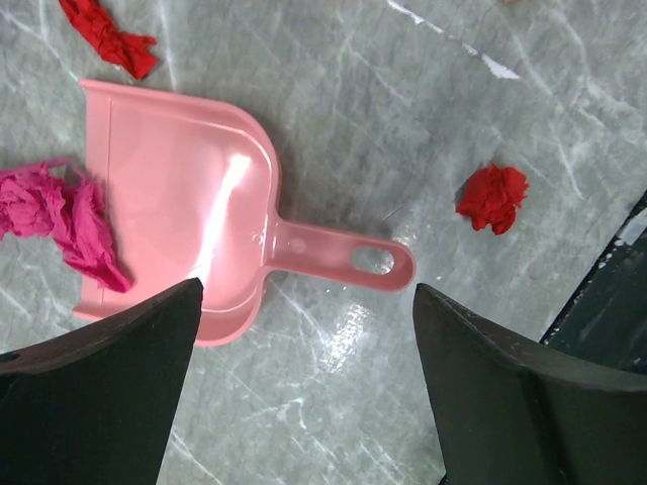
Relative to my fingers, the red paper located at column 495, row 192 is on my right.
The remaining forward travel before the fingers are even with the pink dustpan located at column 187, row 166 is 0.11 m.
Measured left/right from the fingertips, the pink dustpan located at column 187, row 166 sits 0.08 m to the left.
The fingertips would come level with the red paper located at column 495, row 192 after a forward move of 0.08 m.
